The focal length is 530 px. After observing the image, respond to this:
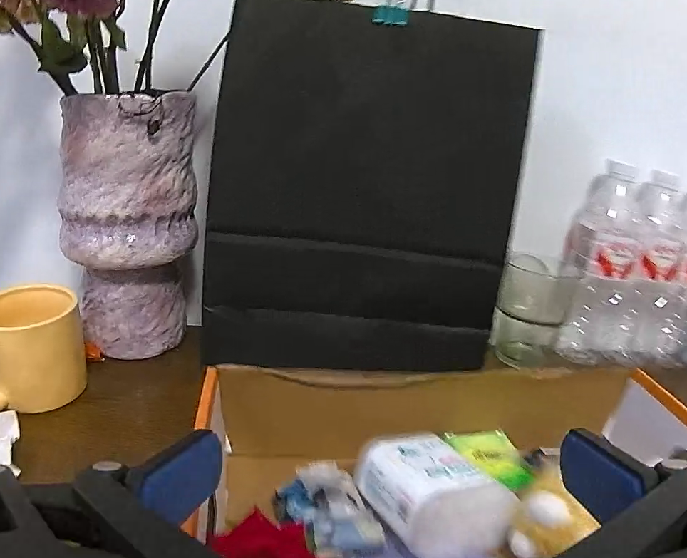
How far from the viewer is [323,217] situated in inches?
16.83

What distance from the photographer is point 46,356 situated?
0.362 meters

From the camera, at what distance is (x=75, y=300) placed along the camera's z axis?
399mm

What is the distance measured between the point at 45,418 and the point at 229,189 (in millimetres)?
236

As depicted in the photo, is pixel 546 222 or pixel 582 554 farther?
pixel 546 222

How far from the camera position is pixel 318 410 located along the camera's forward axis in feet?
1.152

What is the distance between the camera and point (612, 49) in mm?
480

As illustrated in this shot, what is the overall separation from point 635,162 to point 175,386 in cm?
52.6

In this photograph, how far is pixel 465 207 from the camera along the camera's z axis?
16.54 inches

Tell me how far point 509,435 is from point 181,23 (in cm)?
48.1

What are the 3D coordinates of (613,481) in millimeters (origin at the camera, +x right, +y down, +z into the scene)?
(59, 45, 101)

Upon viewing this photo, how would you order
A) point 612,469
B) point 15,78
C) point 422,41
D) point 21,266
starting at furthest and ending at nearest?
1. point 21,266
2. point 15,78
3. point 422,41
4. point 612,469

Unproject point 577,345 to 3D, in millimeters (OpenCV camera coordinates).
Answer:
(261, 74, 552)

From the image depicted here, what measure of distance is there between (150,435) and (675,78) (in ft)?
2.076

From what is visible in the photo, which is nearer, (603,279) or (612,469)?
(612,469)

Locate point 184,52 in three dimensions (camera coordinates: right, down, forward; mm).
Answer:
(-160, -224, 480)

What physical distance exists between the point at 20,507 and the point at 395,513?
9.32 inches

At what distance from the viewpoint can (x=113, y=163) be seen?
394 millimetres

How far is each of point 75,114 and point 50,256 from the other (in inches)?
8.85

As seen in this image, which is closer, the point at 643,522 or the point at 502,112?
the point at 643,522

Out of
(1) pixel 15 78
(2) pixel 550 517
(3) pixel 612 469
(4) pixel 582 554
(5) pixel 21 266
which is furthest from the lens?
(5) pixel 21 266

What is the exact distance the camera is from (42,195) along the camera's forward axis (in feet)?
1.721

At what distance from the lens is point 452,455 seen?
0.307 m
